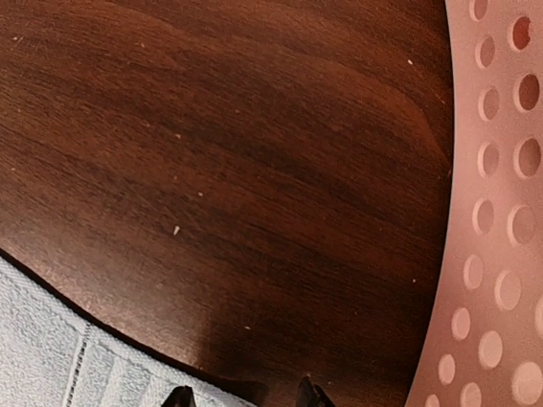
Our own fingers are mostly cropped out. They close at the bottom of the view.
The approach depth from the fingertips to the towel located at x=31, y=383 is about 0.010 metres.
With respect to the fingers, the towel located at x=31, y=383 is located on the left.
